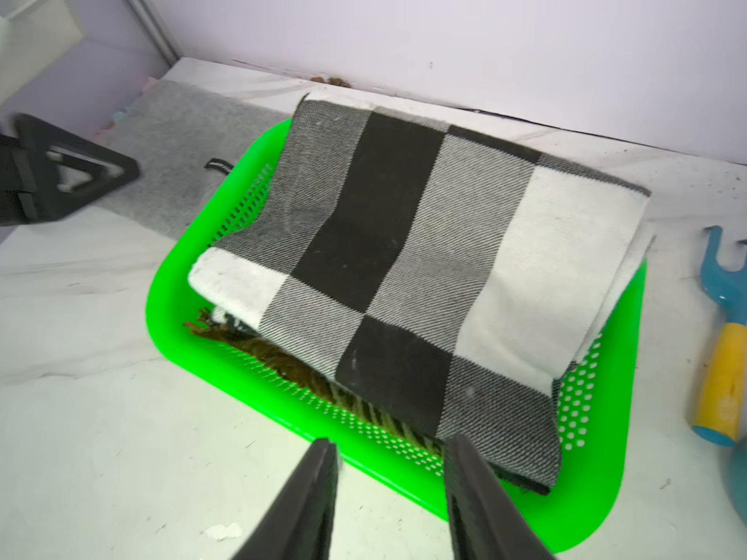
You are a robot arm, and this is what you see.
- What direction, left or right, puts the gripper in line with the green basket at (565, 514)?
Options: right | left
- right
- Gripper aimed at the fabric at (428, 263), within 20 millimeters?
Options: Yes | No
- No
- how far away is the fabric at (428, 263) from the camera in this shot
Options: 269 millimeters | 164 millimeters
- 269 millimeters
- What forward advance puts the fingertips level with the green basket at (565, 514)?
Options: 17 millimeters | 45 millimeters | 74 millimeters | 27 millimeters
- 45 millimeters
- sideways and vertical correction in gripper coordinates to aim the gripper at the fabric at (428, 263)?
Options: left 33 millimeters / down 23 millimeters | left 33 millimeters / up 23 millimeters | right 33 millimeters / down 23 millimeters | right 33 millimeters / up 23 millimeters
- right 33 millimeters / down 23 millimeters
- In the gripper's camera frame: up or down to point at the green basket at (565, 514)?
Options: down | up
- down
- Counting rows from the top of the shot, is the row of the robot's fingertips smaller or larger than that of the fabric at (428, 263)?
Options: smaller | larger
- larger
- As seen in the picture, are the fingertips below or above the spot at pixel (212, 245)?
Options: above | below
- below
